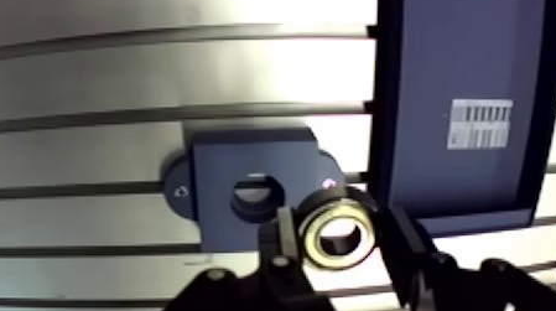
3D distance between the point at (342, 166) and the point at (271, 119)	5.9 centimeters
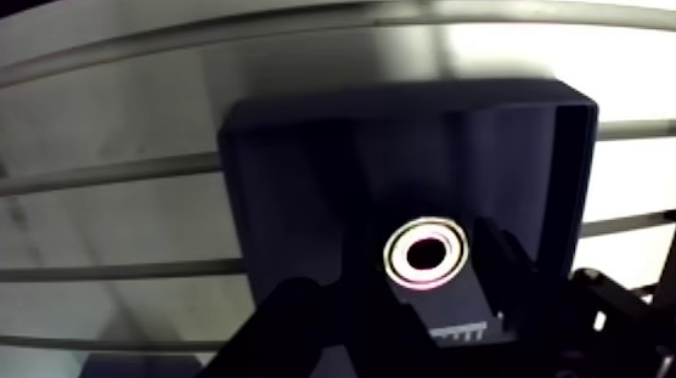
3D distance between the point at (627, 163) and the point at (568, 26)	7.2 centimeters
